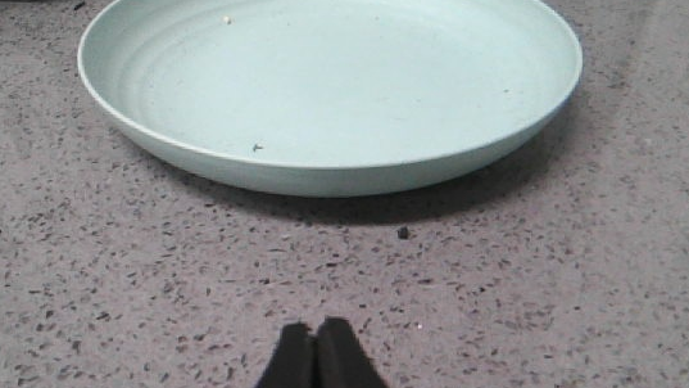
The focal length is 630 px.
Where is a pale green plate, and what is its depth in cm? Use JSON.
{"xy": [322, 72], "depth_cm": 28.1}
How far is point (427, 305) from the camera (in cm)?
17.8
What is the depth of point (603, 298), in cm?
18.1
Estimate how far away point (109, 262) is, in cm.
19.1
